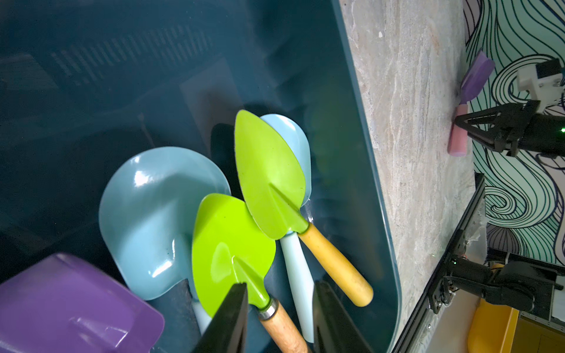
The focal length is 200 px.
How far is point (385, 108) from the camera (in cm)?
26.3
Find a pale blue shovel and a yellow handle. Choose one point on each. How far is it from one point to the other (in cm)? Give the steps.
Pale blue shovel: at (157, 188), depth ≈ 11.8 cm
Yellow handle: at (344, 274), depth ≈ 18.7 cm
Difference across the image ≈ 15.6 cm
Depth difference = 18.7 − 11.8 = 6.9 cm
Distance = √(difference across the image² + depth difference²) = √(15.6² + 6.9²) = 17.1 cm
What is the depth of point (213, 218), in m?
0.124
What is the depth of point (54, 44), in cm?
10.1
